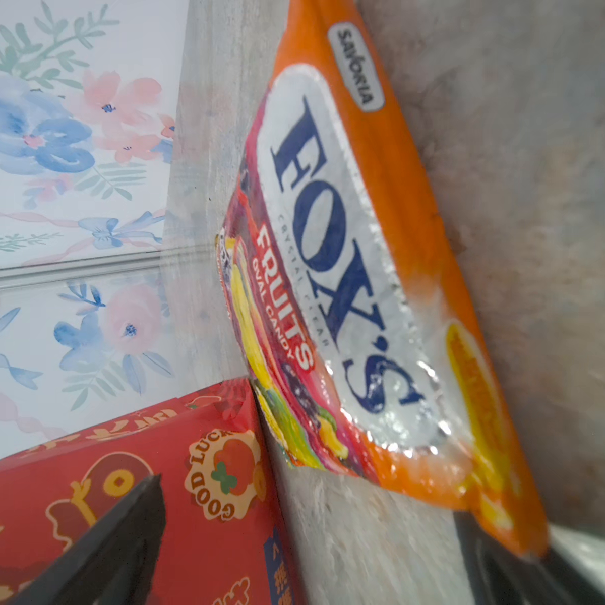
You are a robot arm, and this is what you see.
Pointing the fingers straight at the red-yellow packet calls for a shift of 17 millimeters right and 33 millimeters up.
